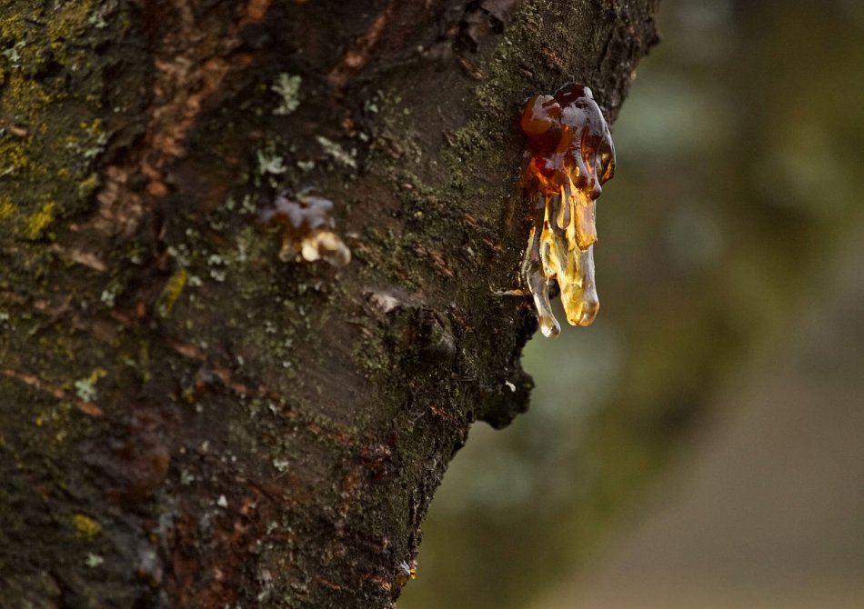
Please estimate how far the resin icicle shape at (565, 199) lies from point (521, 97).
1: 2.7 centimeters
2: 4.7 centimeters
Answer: 1
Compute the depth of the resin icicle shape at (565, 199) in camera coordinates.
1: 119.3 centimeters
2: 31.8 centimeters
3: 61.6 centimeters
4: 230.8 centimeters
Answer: 2
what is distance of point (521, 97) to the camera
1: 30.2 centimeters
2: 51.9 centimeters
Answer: 1
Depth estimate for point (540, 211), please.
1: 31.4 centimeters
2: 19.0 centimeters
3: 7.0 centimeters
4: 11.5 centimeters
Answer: 1
